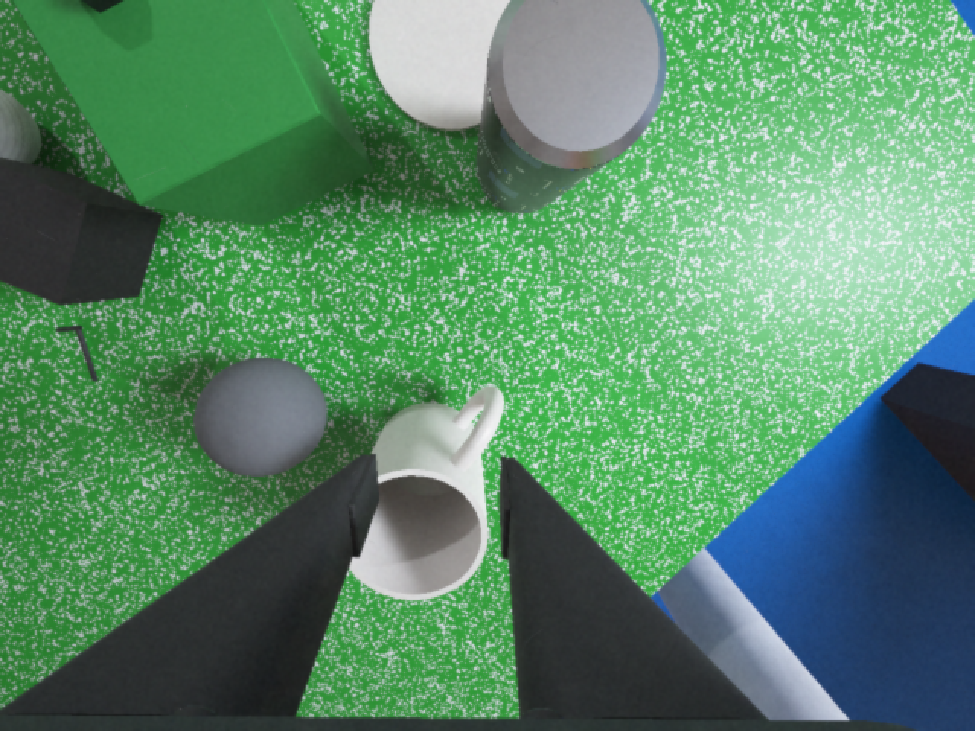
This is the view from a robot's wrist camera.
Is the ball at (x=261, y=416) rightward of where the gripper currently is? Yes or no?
No.
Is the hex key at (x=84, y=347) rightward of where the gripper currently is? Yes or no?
No.
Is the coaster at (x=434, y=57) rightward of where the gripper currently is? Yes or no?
No.
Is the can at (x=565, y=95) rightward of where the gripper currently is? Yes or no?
Yes.
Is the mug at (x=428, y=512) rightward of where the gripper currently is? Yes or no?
No.
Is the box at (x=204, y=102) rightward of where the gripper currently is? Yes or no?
No.
